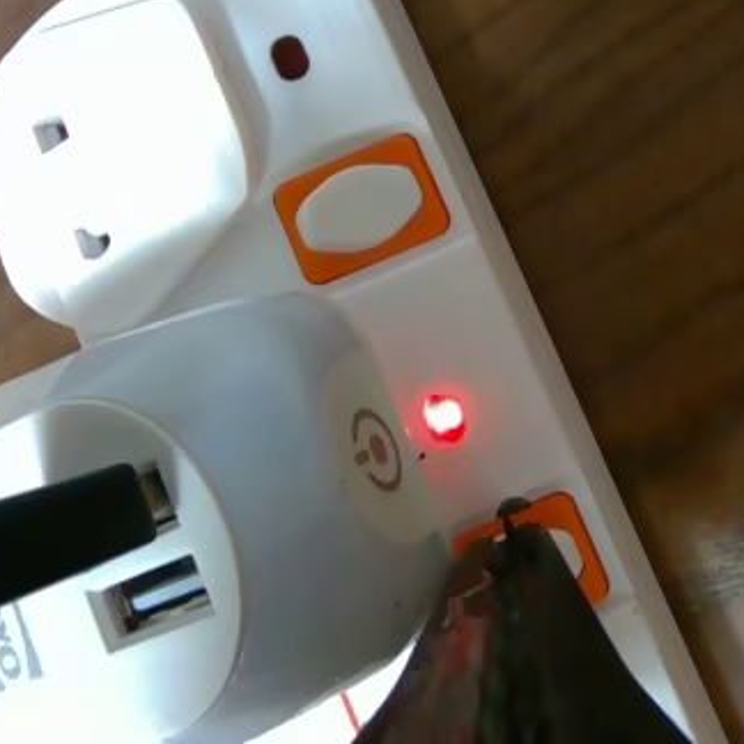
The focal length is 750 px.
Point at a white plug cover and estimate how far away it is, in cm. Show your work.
Pixel: (111, 171)
Endpoints: (61, 27), (165, 294)
Apparent size = √((165 - 61)² + (294 - 27)²) = 287 px
Real size ≈ 4.4 cm
Distance from the camera = focal length × real size / apparent size = 750 × 4.4 / 287 = 11.5 cm
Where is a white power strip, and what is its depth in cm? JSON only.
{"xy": [219, 159], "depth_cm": 10.3}
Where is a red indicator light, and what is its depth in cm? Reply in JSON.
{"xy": [444, 414], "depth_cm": 10.1}
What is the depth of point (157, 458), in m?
0.073
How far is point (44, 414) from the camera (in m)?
0.078
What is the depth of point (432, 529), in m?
0.087
